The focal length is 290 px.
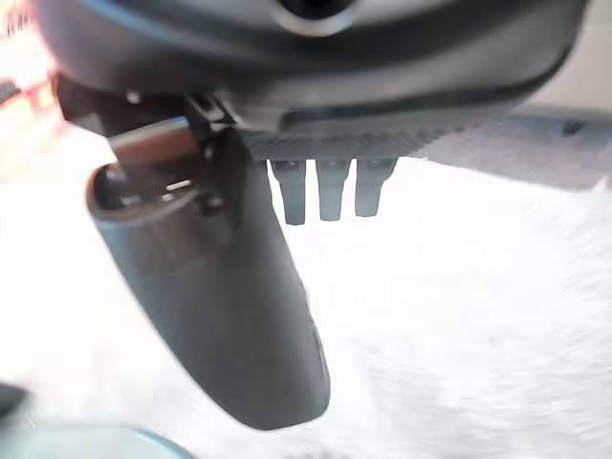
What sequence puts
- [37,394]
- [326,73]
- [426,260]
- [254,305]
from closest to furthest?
[326,73] → [254,305] → [426,260] → [37,394]

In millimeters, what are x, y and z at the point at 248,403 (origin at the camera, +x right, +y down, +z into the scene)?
(-17, 48, 84)

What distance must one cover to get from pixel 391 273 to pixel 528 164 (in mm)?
315

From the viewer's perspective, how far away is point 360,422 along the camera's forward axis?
389 mm

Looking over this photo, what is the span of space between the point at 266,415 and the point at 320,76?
0.093m

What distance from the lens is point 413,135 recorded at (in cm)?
6.3

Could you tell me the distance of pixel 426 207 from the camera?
0.548 metres

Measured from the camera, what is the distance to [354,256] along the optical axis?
54.8cm

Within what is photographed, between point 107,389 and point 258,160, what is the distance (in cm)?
76.4

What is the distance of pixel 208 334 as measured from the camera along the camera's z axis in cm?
6.6

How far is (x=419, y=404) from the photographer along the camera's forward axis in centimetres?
37.1

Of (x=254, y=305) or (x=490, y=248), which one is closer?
(x=254, y=305)

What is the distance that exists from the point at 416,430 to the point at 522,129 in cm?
58.2

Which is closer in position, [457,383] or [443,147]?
[457,383]

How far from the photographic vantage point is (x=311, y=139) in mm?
62

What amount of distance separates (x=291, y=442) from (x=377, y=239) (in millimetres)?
360

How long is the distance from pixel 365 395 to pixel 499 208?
1.221ft

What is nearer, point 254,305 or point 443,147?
point 254,305

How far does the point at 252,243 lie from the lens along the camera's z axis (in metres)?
0.063

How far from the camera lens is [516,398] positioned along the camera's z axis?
0.334 m

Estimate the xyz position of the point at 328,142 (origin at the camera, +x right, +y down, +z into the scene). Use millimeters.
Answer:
(5, -22, 65)

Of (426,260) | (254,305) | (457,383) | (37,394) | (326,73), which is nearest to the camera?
(326,73)

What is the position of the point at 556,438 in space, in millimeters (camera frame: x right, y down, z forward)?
(269, 214, 301)
